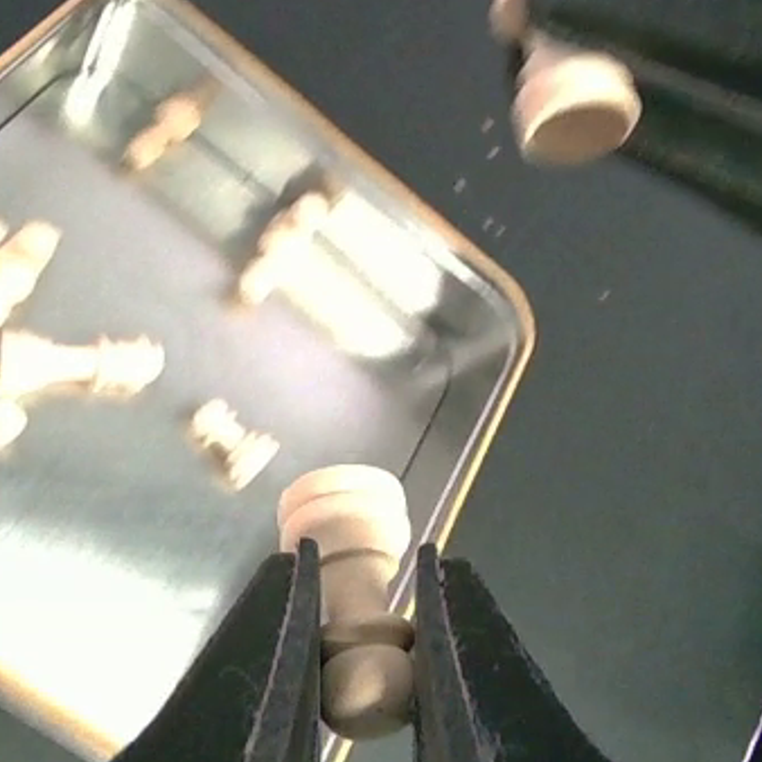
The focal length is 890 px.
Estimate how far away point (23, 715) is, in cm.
23.4
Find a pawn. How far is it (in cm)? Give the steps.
Position in the image: (350, 506)
Endpoints: (332, 466), (382, 732)
Size in pixels = √((382 - 332)² + (732 - 466)²) = 271 px
True size ≈ 2.9 cm
Distance = focal length × true size / size in pixels = 890 × 2.9 / 271 = 9.5 cm
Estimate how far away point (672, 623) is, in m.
0.356
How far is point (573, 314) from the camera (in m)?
0.392
